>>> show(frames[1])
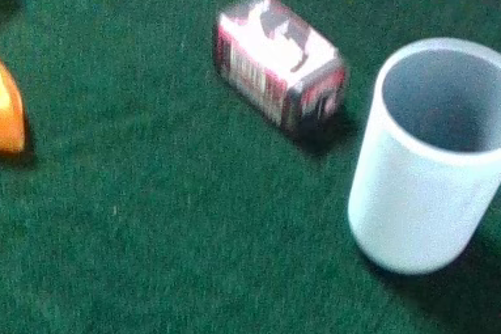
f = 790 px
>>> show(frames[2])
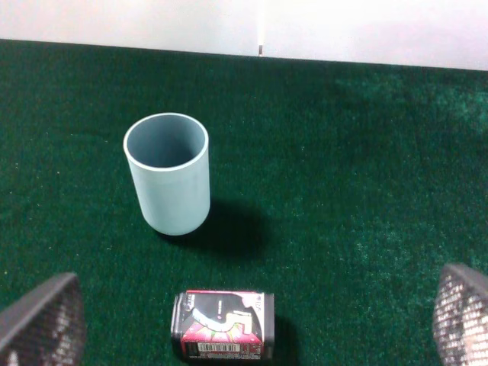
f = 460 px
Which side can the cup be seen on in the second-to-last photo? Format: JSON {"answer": "right"}
